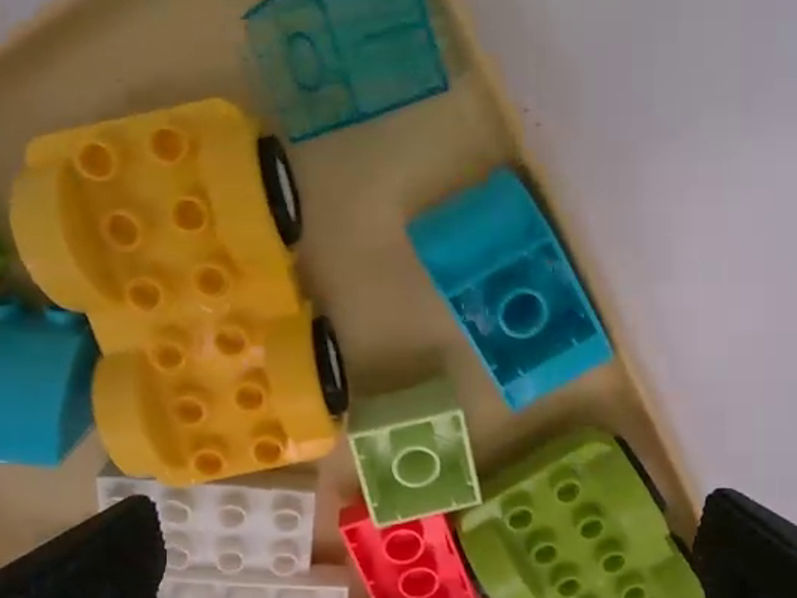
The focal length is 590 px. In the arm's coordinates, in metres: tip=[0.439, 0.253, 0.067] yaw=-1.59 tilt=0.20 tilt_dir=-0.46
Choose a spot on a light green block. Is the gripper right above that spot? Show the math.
Light green block: pixel (416, 463)
Where the gripper would land: (405, 354)
Error right in the image ≈ 0.003 m
Error up in the image ≈ -0.028 m
Image right, in the arm's axes = (cos(yaw), sin(yaw)) = (cos(-1.59), sin(-1.59)) = (-0.019, -1.000)
Image up, in the arm's axes = (-sin(yaw), cos(yaw)) = (1.000, -0.019)
Move = error right × image right + error up × image up = 0.003 × (-0.019, -1.000) + (-0.028) × (1.000, -0.019) = (-0.028, -0.002) m
Target = tip + move = (0.439, 0.253) + (-0.028, -0.002) = (0.411, 0.251) m
Length of the move = √((-0.028)² + (-0.002)²) = 0.028 m
Lined up (within 0.02 m)? 0.028 ≥ 0.02, so no
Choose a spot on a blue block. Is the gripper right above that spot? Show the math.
Blue block: pixel (514, 290)
Where the gripper would land: (405, 354)
Error right in the image ≈ 0.028 m
Error up in the image ≈ 0.024 m
Image right, in the arm's axes = (cos(yaw), sin(yaw)) = (cos(-1.59), sin(-1.59)) = (-0.019, -1.000)
Image up, in the arm's axes = (-sin(yaw), cos(yaw)) = (1.000, -0.019)
Move = error right × image right + error up × image up = 0.028 × (-0.019, -1.000) + 0.024 × (1.000, -0.019) = (0.023, -0.028) m
Target = tip + move = (0.439, 0.253) + (0.023, -0.028) = (0.462, 0.225) m
Length of the move = √(0.023² + (-0.028)²) = 0.036 m
Lined up (within 0.02 m)? 0.036 ≥ 0.02, so no
